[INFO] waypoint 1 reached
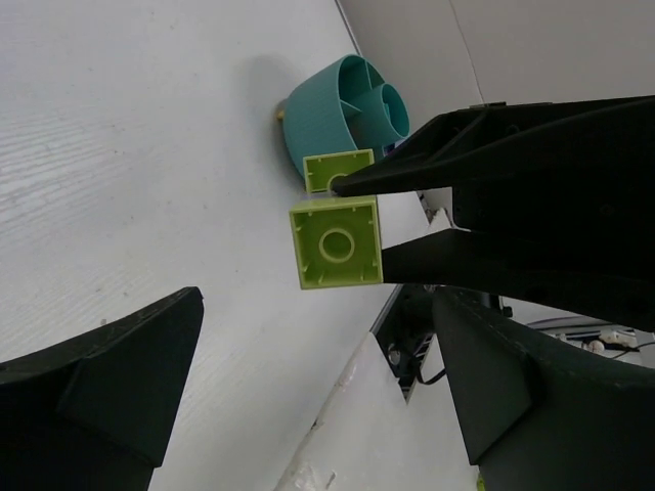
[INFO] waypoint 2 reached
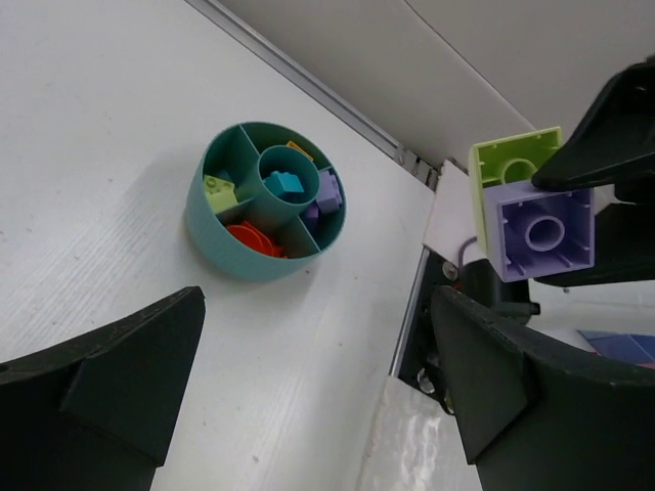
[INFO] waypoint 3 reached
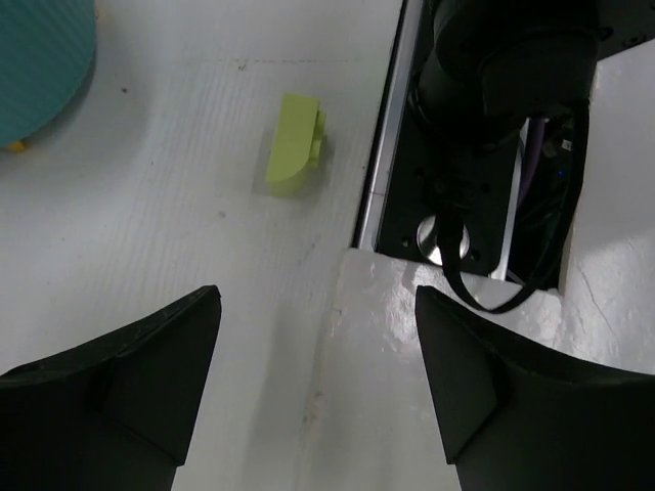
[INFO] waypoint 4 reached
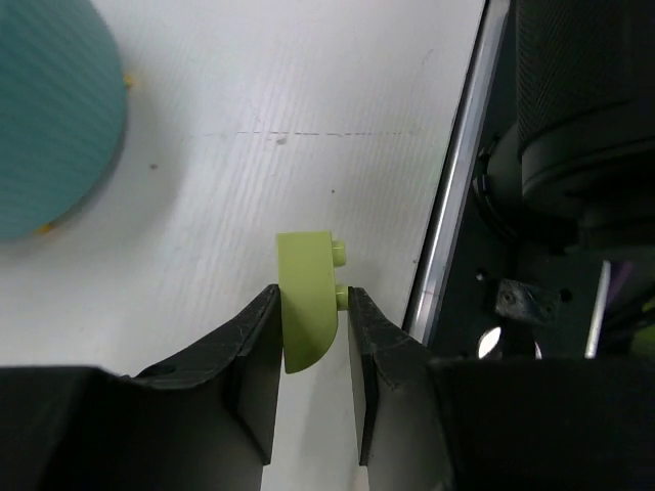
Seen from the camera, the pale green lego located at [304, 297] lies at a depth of 141 millimeters.
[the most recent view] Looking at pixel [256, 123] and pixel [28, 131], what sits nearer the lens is pixel [28, 131].
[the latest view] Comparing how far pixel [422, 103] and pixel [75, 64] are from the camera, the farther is pixel [422, 103].
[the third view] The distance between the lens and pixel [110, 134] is 226 millimeters.
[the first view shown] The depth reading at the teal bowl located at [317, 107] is 405 millimeters.
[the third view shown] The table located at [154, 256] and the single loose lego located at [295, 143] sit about 100 millimeters from each other.
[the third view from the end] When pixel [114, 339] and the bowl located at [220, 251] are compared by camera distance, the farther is the bowl located at [220, 251].
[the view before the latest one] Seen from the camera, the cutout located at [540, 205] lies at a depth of 238 millimeters.
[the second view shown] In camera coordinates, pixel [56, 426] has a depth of 70 millimeters.
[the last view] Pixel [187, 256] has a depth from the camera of 203 millimeters.
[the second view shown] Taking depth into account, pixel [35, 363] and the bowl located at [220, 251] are 294 millimeters apart.
